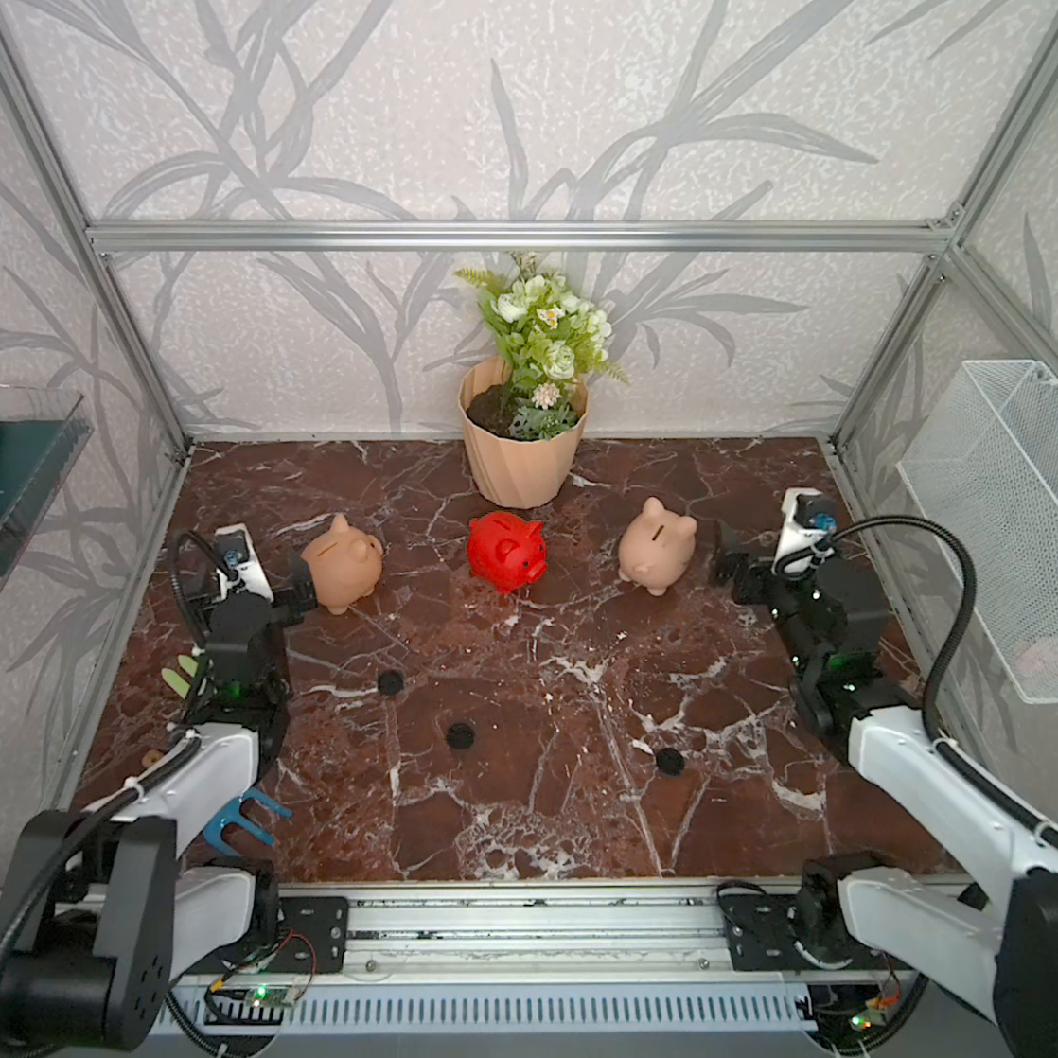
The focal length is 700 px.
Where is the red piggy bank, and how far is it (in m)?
(504, 551), 0.956 m
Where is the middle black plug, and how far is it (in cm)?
(460, 735), 89.9 cm
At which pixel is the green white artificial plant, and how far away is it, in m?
(543, 336), 0.932 m
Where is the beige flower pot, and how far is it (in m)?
(523, 442), 0.976 m
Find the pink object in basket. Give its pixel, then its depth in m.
(1039, 662), 0.726 m
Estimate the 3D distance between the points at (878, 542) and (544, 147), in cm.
82.0
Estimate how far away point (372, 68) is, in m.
0.823
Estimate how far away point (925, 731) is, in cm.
56.4
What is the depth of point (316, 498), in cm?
114.9
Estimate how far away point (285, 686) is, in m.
0.715
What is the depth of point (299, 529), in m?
1.109
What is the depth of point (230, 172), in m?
0.913
